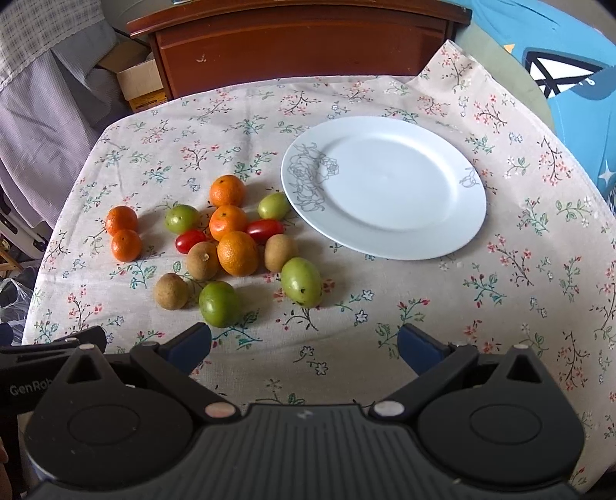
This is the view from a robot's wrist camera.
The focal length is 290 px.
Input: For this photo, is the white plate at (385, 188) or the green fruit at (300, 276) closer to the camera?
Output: green fruit
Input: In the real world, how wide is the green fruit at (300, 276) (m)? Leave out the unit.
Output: 0.028
